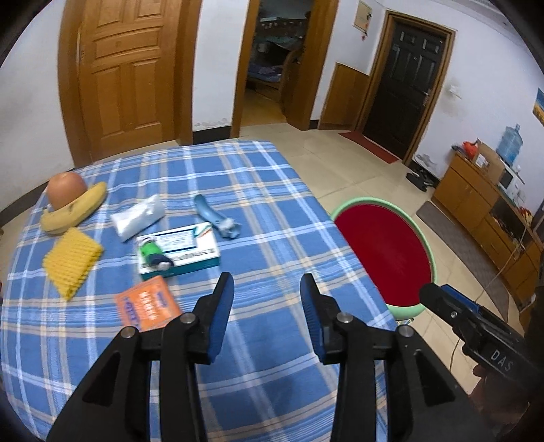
Query: Which is at less depth: the point at (343, 115) or the green tube near (149, 251)?
Result: The green tube near (149, 251)
Query: What's the z-distance of the point at (384, 90) from the camera? Use inches.
Result: ~81.6 inches
Query: Which one is farther, camera-wise: the point at (283, 247) or the point at (311, 163)?
Result: The point at (311, 163)
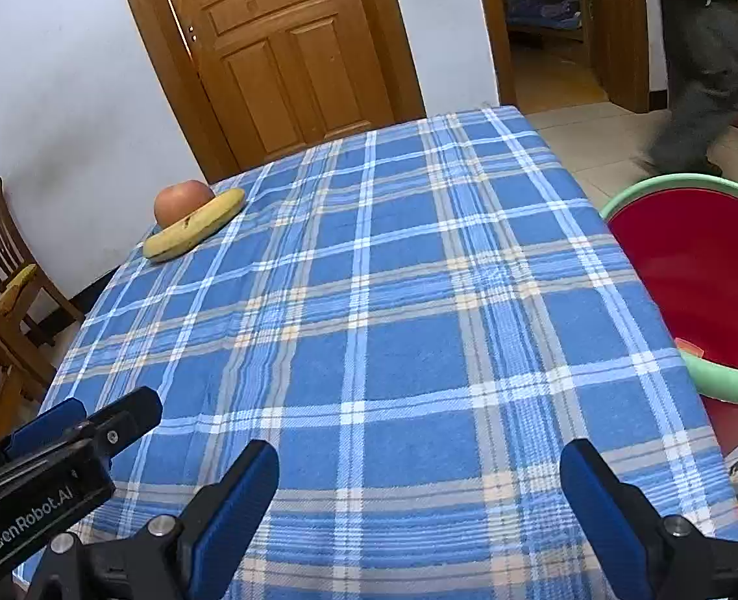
Query: Which is at less depth: the point at (105, 403) or the point at (409, 387)?
Result: The point at (409, 387)
Query: What's the z-distance of the point at (737, 485) from the camera? Use inches.
Result: ~10.7 inches
Query: Which one is farther, camera-wise: the point at (479, 391) or the point at (688, 346)?
Result: The point at (688, 346)
